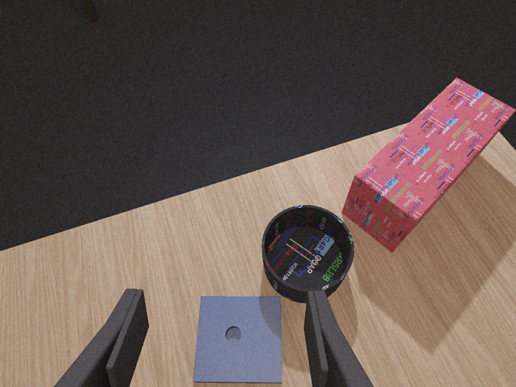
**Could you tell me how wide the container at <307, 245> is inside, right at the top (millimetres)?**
Approximately 103 millimeters

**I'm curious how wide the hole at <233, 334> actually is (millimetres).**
Approximately 18 millimeters

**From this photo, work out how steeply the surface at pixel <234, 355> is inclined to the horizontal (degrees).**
Approximately 0 deg

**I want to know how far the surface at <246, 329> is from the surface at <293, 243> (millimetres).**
Approximately 130 millimeters

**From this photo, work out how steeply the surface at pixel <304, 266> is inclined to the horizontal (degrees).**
Approximately 0 deg

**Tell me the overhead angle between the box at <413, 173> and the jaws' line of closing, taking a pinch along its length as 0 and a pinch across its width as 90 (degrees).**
Approximately 45 deg

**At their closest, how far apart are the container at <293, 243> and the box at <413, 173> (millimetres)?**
Approximately 37 millimeters

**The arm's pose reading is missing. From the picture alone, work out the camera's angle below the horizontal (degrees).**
Approximately 60 deg

